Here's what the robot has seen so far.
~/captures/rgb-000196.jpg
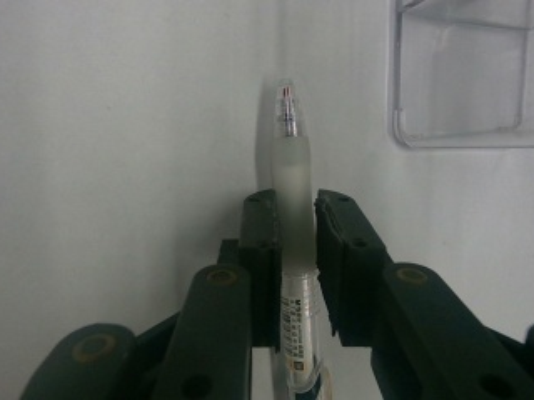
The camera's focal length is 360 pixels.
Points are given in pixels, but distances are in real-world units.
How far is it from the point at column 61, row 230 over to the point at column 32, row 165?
18 mm
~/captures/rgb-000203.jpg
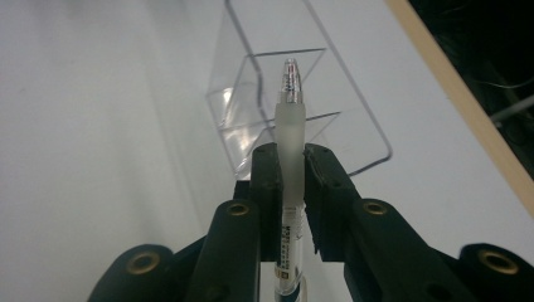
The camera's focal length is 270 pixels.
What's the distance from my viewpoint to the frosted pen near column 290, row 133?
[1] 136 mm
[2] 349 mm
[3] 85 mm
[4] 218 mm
[3]
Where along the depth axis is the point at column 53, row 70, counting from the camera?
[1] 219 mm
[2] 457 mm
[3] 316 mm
[1]
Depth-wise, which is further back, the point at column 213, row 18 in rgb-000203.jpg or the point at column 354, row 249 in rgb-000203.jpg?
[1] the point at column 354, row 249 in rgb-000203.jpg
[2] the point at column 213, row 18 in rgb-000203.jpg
[2]
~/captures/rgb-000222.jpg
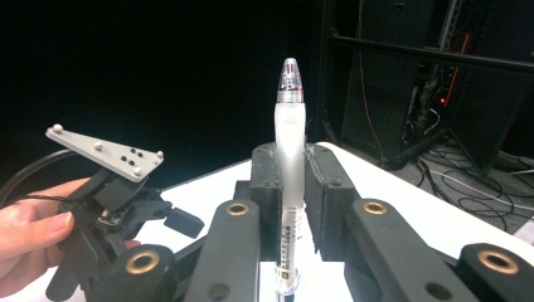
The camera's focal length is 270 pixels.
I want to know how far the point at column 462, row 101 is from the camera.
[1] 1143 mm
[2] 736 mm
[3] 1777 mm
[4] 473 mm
[3]
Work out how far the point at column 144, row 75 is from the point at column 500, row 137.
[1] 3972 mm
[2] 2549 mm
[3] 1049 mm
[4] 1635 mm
[4]
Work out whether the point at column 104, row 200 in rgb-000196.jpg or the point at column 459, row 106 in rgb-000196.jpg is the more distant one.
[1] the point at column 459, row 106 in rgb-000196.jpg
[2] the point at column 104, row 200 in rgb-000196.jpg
[1]
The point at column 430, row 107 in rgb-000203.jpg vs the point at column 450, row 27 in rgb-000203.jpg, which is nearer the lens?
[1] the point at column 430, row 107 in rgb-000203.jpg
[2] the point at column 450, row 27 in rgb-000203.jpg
[1]
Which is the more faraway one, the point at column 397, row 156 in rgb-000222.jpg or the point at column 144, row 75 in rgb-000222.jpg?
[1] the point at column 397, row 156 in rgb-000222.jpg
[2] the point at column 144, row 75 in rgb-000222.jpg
[1]
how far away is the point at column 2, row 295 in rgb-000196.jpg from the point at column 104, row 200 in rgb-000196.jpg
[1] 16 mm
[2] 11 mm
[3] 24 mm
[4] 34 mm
[4]
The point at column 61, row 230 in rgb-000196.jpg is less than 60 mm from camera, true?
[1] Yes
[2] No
[2]
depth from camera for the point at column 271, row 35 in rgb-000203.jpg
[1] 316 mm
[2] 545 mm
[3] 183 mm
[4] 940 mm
[1]
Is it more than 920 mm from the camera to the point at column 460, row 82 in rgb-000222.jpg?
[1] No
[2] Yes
[2]
